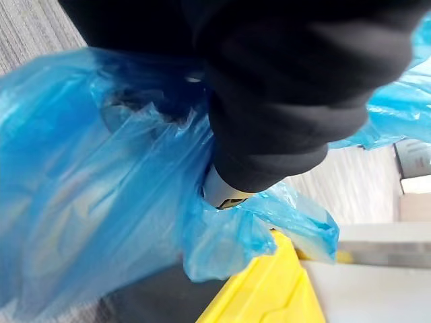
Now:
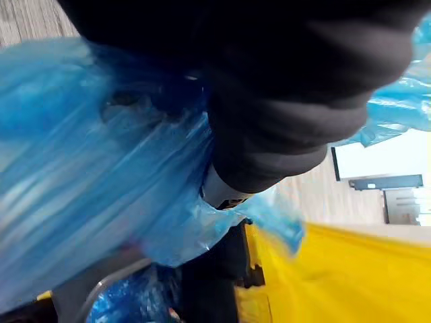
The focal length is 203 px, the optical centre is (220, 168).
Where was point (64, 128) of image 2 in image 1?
[192, 241]
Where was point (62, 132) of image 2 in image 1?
[192, 242]
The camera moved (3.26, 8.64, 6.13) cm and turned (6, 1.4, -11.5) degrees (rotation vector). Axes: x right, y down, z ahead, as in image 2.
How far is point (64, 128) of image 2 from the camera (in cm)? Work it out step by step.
Match in image 1: (192, 241)
Lens distortion: small
Without the rotation = (192, 241) rotated by (-6, -1.4, 11.5) degrees = (169, 258)
Parallax in y = 258 - 128 = 130 px
Pixels from centre = 258 - 168 = 90 px
Depth = (focal length * move down - pixels from centre * move ahead) / parallax = (203 * 8.64 - 90 * 6.13) / 130 = (1753.92 - 551.7) / 130 = 1202.22 / 130 = 9.2 cm
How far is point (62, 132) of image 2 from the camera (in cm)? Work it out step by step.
Match in image 1: (192, 242)
Lens distortion: small
Without the rotation = (192, 242) rotated by (-6, -1.4, 11.5) degrees = (169, 259)
Parallax in y = 259 - 132 = 127 px
Pixels from centre = 259 - 168 = 91 px
Depth = (focal length * move down - pixels from centre * move ahead) / parallax = (203 * 8.64 - 91 * 6.13) / 127 = (1753.92 - 557.83) / 127 = 1196.09 / 127 = 9.4 cm
